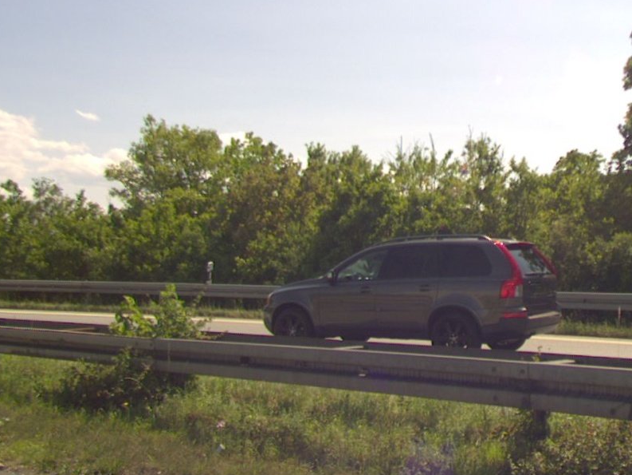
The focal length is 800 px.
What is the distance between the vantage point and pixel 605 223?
1833 cm

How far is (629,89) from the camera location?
2302cm

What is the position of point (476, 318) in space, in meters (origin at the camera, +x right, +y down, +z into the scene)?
(2.16, 1.05, 10.46)

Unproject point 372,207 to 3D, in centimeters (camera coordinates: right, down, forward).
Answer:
(156, -77, 2103)

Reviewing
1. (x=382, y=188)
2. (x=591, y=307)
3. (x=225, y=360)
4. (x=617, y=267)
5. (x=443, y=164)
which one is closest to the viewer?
(x=225, y=360)

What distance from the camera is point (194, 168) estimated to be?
114ft

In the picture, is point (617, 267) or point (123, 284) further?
point (123, 284)

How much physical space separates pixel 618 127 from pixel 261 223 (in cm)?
1116

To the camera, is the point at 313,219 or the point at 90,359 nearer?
the point at 90,359

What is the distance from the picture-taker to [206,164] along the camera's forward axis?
3240 cm

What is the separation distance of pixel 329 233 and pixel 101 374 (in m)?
13.0

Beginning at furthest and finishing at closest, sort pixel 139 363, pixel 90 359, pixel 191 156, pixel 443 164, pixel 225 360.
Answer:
pixel 191 156
pixel 443 164
pixel 90 359
pixel 139 363
pixel 225 360

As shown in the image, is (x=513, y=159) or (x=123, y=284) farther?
(x=123, y=284)

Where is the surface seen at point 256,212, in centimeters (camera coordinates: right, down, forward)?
(-174, -73, 2474)

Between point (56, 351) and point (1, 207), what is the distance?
2313 cm

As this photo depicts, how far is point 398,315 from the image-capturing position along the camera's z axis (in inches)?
442

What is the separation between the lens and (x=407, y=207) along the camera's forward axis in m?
21.5

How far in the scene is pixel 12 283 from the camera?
25.0 metres

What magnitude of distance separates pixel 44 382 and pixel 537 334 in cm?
592

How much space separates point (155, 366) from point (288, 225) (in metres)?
18.6

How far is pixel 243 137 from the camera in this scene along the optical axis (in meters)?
34.5

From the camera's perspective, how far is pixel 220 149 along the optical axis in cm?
3617

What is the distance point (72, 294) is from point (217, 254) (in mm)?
4209
